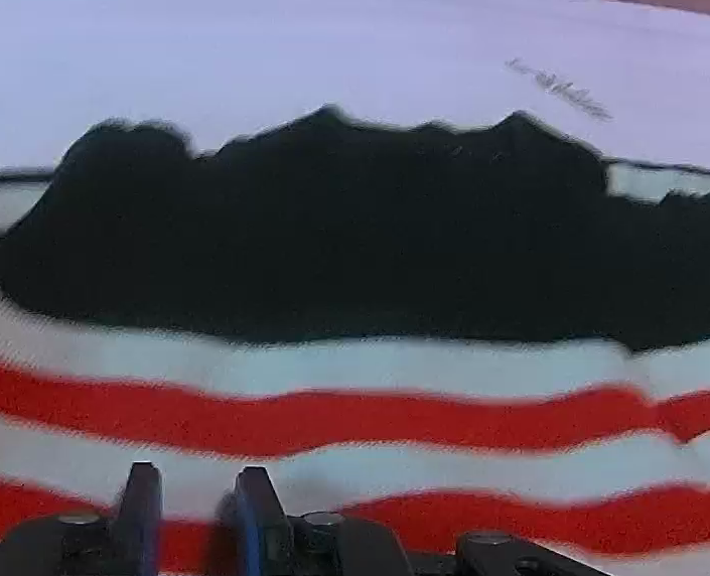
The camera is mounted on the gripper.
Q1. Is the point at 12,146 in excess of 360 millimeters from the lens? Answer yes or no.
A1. no

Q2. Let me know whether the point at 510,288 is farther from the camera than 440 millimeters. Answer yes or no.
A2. no

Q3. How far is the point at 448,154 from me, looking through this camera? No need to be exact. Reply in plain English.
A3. Around 298 millimeters.

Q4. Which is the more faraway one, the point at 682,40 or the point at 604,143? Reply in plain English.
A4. The point at 682,40, I'd say.

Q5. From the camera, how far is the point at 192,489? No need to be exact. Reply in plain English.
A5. 155 millimeters, roughly.

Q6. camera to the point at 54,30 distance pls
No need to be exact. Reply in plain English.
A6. The depth is 337 millimeters.

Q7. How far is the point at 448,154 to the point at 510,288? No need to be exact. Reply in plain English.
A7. roughly 76 millimeters

